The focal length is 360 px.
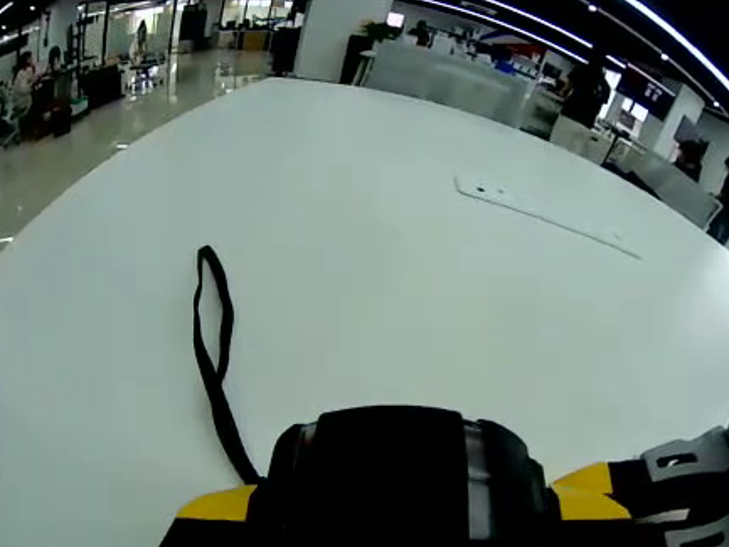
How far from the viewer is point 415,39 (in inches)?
174.59

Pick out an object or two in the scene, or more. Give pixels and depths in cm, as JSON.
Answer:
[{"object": "hard tape measure", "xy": [393, 468], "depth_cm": 7.7}]

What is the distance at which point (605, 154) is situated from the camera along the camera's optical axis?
2.56 m

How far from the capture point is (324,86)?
80.9 cm

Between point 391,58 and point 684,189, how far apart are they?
5.093 ft

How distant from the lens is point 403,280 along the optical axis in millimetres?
249

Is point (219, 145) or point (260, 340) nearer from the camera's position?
point (260, 340)

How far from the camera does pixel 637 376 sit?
213 mm

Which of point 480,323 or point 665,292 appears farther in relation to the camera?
point 665,292

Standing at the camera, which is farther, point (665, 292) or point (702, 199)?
point (702, 199)

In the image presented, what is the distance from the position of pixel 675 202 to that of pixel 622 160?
195.5 cm

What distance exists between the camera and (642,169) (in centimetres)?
134.5

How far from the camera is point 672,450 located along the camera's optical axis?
0.375 ft

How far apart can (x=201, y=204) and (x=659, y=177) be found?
1.93m

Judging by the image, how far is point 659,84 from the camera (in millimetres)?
2283

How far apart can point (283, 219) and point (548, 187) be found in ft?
1.43

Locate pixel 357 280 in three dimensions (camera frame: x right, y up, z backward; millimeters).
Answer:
(-5, -4, -242)

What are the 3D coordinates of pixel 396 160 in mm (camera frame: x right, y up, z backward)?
(37, 145, -439)
